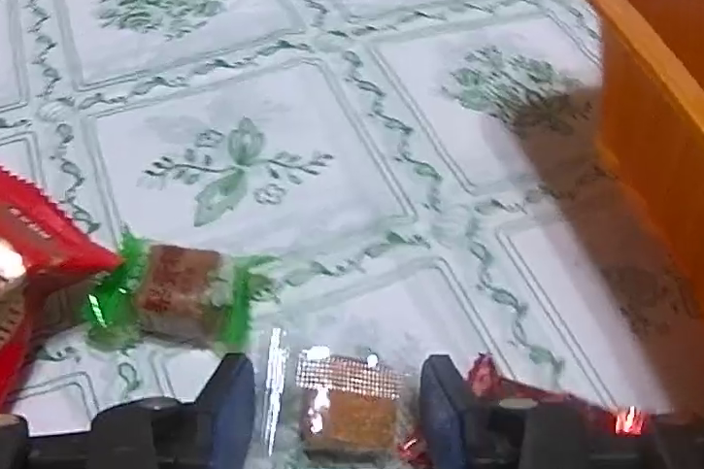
Input: If I add a logo on one half, which half keeps it off the green snack bag at (164,289), right or left?
Output: right
Input: Dragging the green snack bag at (164,289) to the left in the image: toward the centre or away from the centre?
Output: away from the centre
